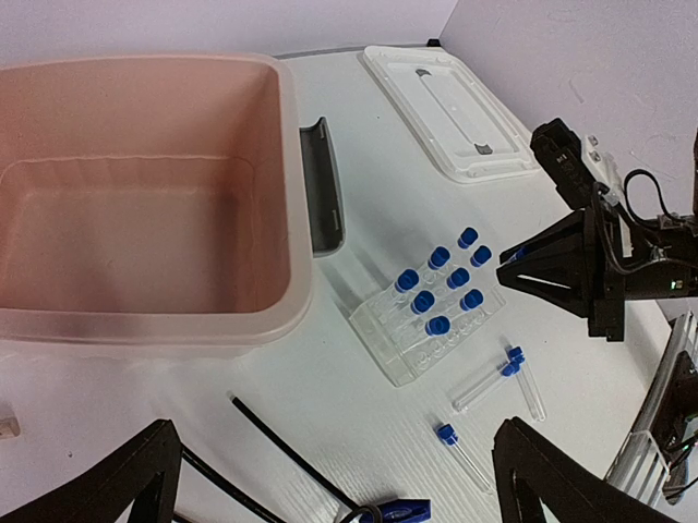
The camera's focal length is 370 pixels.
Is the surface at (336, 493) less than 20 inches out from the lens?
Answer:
Yep
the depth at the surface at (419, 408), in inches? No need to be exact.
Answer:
12 inches, roughly.
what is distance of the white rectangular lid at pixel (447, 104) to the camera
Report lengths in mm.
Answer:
About 540 millimetres from the camera.
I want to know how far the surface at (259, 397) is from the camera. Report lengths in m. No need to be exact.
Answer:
0.27 metres from the camera.
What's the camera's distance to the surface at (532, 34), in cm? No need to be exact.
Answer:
53 centimetres.
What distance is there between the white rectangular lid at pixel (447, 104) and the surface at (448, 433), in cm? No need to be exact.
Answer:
I get 47 centimetres.
